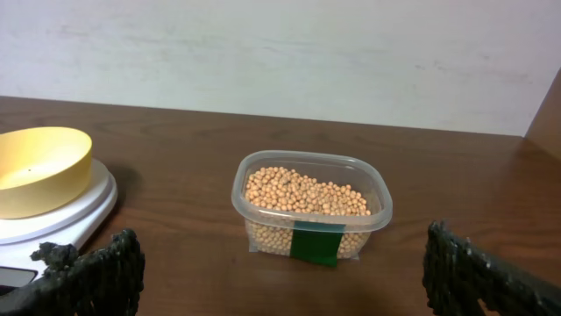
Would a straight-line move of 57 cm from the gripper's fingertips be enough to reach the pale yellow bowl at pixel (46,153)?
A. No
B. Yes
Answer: B
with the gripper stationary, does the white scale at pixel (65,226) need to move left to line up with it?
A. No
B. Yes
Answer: A
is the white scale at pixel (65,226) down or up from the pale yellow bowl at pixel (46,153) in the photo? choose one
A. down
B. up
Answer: A
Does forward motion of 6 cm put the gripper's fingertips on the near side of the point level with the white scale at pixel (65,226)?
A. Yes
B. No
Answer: A
